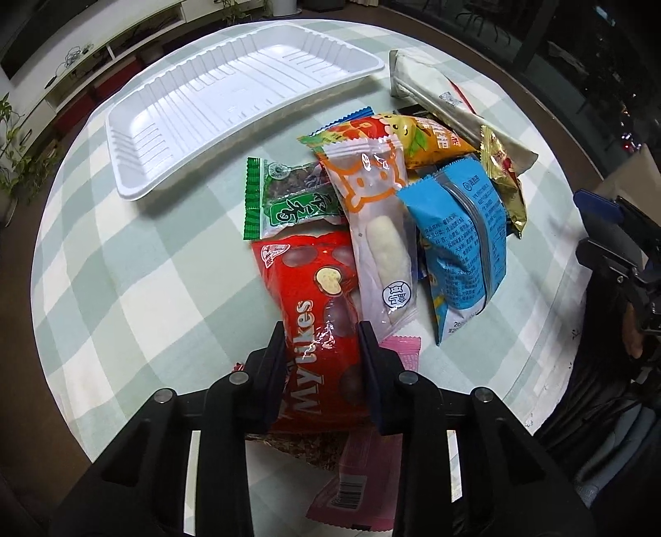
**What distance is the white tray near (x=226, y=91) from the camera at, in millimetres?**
215 millimetres

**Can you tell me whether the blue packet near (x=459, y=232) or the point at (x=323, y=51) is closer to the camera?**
the blue packet near (x=459, y=232)

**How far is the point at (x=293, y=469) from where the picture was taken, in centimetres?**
11.8 centimetres

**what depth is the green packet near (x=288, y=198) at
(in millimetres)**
159 millimetres

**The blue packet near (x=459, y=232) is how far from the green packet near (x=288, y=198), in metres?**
0.104 metres

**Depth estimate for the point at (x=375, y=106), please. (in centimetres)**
20.3 centimetres

